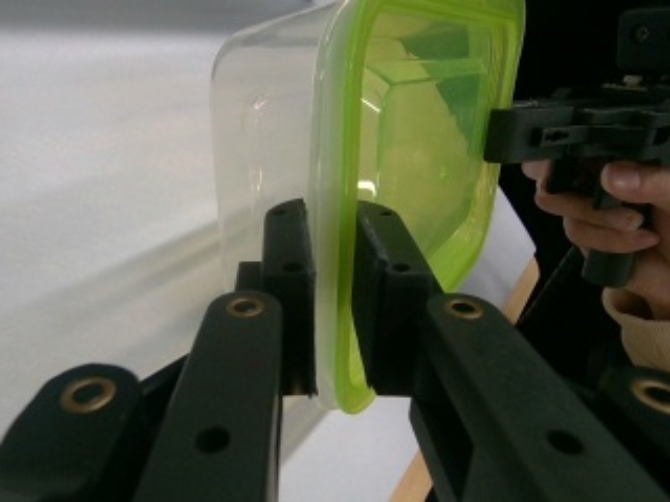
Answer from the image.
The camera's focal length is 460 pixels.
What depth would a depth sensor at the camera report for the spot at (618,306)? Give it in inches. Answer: 13.0 inches.
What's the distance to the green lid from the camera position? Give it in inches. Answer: 7.5 inches.
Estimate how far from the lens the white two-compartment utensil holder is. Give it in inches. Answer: Not visible.
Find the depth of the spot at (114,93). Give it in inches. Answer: 7.9 inches.
